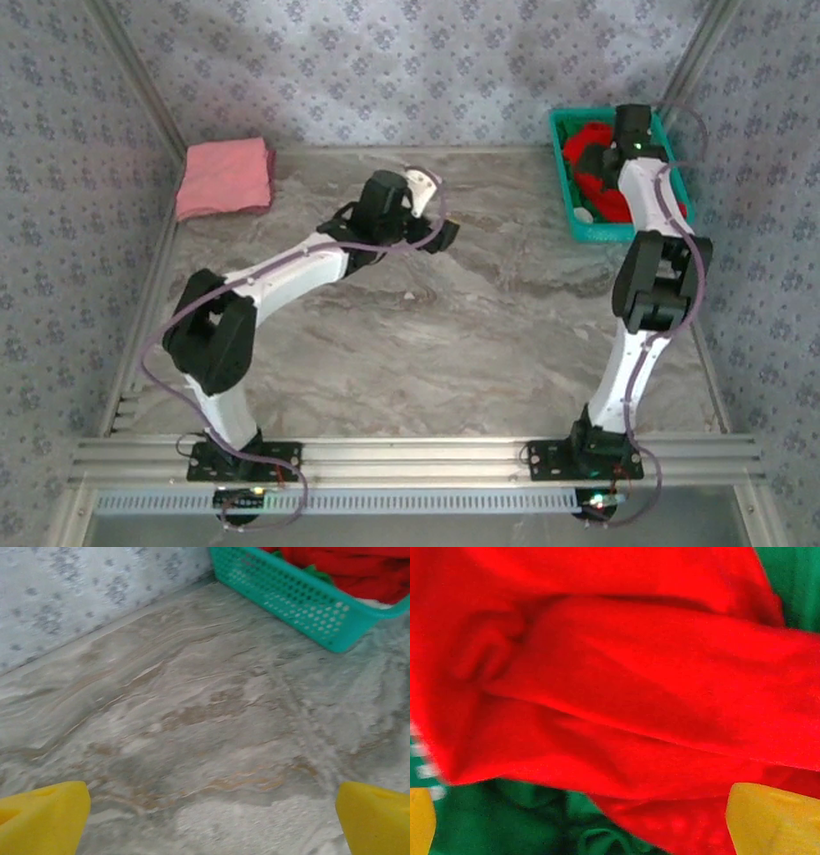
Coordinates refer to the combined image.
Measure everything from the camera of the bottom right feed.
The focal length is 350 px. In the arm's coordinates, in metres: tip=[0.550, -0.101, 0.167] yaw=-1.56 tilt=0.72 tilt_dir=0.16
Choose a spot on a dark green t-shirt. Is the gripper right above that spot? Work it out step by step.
Dark green t-shirt: at (514, 839)
Where the gripper would land: (595, 790)
Gap right in the image ~ -0.039 m
Gap up in the image ~ -0.022 m
Image right, in the arm's axes = (cos(yaw), sin(yaw)) = (cos(-1.56), sin(-1.56)) = (0.011, -1.000)
Image up, in the arm's axes = (-sin(yaw), cos(yaw)) = (1.000, 0.011)
Move = gap right * image right + gap up * image up = -0.039 * (0.011, -1.000) + (-0.022) * (1.000, 0.011) = (-0.022, 0.039) m
New position = tip + move = (0.550, -0.101) + (-0.022, 0.039) = (0.528, -0.062) m
Length of the move = sqrt((-0.022)**2 + 0.039**2) = 0.045 m
Lined up (within 0.02 m)? 0.045 >= 0.02, so no
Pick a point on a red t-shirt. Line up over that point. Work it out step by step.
Red t-shirt: at (584, 663)
Where the gripper would land: (595, 790)
Gap right in the image ~ -0.002 m
Gap up in the image ~ 0.049 m
Image right, in the arm's axes = (cos(yaw), sin(yaw)) = (cos(-1.56), sin(-1.56)) = (0.011, -1.000)
Image up, in the arm's axes = (-sin(yaw), cos(yaw)) = (1.000, 0.011)
Move = gap right * image right + gap up * image up = -0.002 * (0.011, -1.000) + 0.049 * (1.000, 0.011) = (0.049, 0.003) m
New position = tip + move = (0.550, -0.101) + (0.049, 0.003) = (0.599, -0.098) m
Length of the move = sqrt(0.049**2 + 0.003**2) = 0.049 m
Lined up before moving (within 0.02 m)? 0.049 >= 0.02, so no
